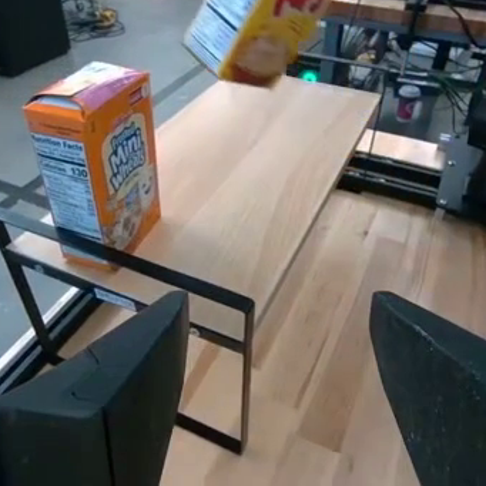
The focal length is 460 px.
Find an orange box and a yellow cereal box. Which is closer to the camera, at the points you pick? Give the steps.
Orange box: at (90, 113), depth ≈ 25.0 cm
Yellow cereal box: at (264, 7), depth ≈ 29.0 cm
Compare the depths: 25.0 < 29.0
Closer to the camera: orange box
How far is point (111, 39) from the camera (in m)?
3.74
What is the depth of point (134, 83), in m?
0.28
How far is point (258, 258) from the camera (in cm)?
33.8
